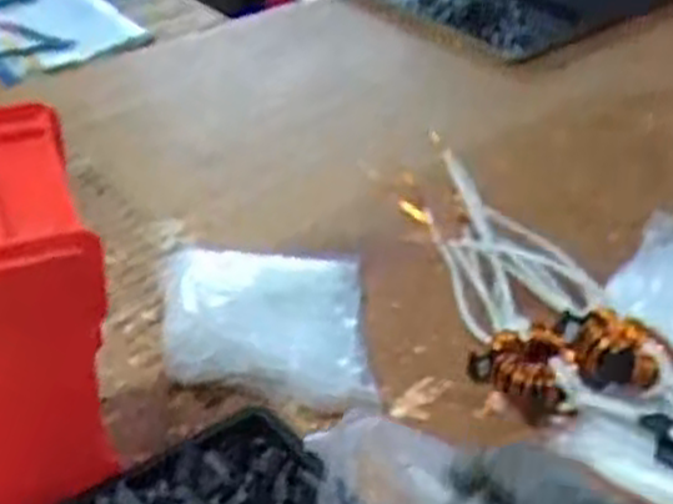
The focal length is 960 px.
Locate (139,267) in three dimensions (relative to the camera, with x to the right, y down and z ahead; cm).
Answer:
(-19.9, 1.6, 97.6)

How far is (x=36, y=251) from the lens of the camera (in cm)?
54.2

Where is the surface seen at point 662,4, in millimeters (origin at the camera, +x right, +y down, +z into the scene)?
(853, -649, 2455)

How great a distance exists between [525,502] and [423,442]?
0.146 meters

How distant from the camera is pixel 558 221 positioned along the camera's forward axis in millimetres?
1243

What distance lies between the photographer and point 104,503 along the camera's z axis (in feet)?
2.092

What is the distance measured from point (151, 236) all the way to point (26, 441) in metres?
0.400

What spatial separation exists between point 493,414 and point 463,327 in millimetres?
94

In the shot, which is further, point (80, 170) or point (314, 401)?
point (80, 170)

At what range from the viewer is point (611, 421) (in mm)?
825

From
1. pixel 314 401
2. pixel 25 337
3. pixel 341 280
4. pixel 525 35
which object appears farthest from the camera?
pixel 525 35

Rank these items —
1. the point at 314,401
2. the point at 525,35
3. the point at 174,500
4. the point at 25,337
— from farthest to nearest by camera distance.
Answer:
the point at 525,35 > the point at 314,401 > the point at 174,500 > the point at 25,337

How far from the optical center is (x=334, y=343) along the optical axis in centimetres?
87.6

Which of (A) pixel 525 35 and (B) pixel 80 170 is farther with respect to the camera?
(A) pixel 525 35

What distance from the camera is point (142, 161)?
1194 millimetres

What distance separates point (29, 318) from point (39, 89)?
0.775 meters

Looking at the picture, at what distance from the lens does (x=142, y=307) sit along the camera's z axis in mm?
919

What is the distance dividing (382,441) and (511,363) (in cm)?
25.0

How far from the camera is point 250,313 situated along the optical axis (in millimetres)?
845

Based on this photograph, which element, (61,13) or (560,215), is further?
(61,13)

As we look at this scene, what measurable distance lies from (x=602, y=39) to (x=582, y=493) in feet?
5.581

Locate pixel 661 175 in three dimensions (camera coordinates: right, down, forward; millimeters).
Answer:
(461, -109, 1338)

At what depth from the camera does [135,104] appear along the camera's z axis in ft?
3.886
